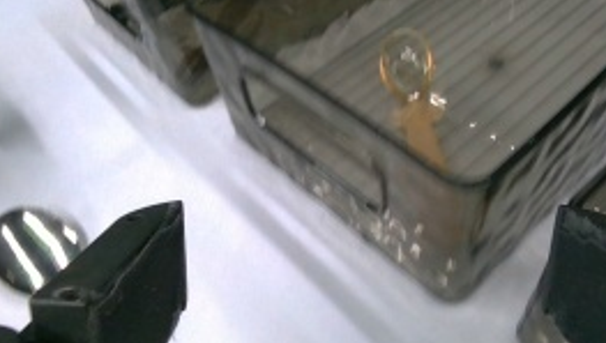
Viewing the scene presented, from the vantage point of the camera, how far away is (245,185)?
0.814 feet

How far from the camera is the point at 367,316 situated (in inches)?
7.64

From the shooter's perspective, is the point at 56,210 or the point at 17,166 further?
the point at 17,166

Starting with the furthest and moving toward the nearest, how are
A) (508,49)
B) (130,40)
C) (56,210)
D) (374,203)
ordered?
(130,40)
(508,49)
(56,210)
(374,203)

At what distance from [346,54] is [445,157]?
9.9 cm

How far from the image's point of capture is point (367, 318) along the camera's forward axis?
19.4 centimetres

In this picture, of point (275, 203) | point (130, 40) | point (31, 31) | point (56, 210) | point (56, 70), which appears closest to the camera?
point (275, 203)

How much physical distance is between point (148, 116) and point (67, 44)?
117 millimetres

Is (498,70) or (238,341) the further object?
(498,70)

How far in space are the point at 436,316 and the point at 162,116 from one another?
190 millimetres

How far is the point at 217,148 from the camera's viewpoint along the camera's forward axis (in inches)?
10.56

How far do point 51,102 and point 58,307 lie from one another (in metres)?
0.30

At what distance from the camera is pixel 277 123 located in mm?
213

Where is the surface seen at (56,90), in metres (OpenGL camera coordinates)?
(-0.159, 0.052, -0.329)

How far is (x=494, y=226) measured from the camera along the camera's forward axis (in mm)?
163

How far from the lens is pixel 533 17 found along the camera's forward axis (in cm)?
29.4

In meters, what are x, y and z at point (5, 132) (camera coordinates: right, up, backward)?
(-0.181, 0.024, -0.309)

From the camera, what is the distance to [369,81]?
11.07 inches

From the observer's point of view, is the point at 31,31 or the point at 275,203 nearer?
the point at 275,203

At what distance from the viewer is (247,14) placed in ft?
0.87

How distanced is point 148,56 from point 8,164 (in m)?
0.10

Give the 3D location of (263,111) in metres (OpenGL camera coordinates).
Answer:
(-0.017, 0.025, -0.217)

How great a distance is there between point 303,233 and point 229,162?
0.06 m
